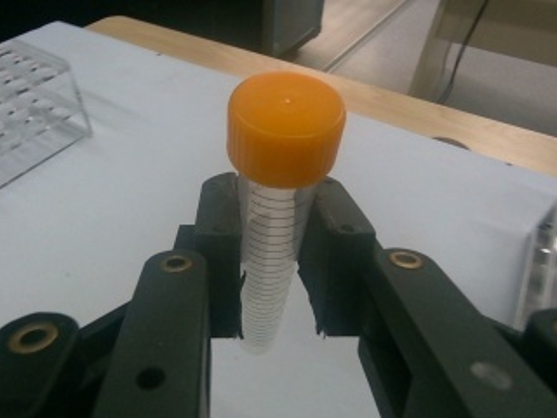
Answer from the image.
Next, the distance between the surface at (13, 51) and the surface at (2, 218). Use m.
0.150 m
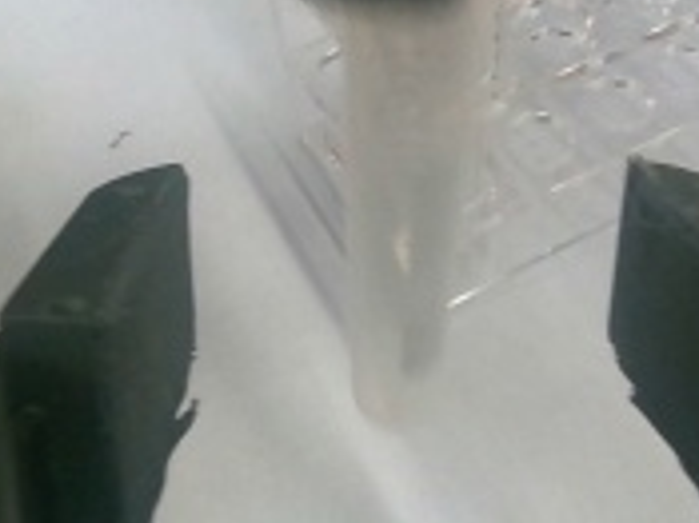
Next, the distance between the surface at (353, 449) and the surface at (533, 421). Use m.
0.043 m
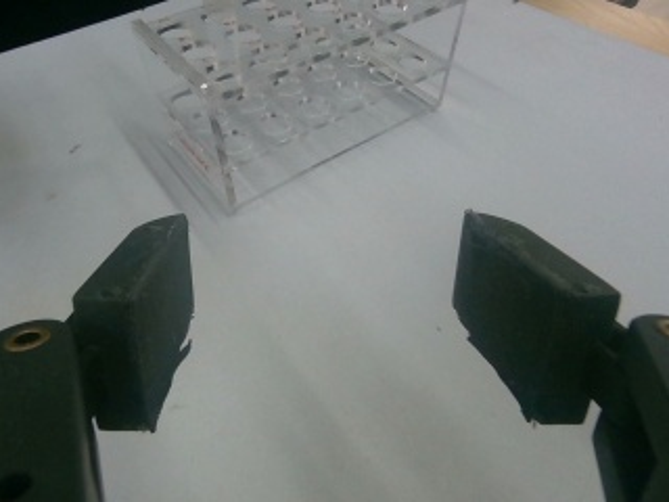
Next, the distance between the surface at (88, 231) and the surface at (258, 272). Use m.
0.094 m
